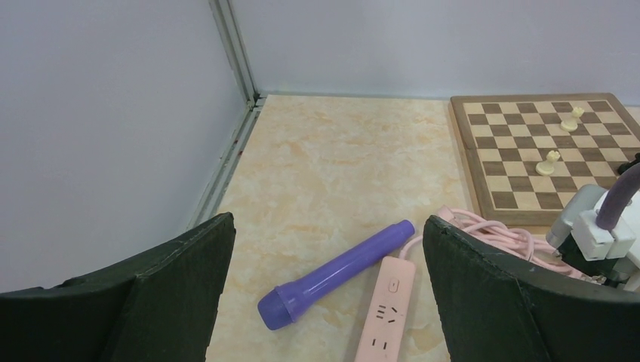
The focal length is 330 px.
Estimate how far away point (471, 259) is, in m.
0.097
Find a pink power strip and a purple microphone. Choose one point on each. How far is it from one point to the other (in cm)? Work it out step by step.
Pink power strip: pixel (380, 338), depth ≈ 36.6 cm
Purple microphone: pixel (292, 297), depth ≈ 38.9 cm
Difference across the image ≈ 10.9 cm
Depth difference = 38.9 − 36.6 = 2.3 cm
Distance = √(difference across the image² + depth difference²) = √(10.9² + 2.3²) = 11.1 cm
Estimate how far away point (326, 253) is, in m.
0.470
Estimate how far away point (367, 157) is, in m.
0.582
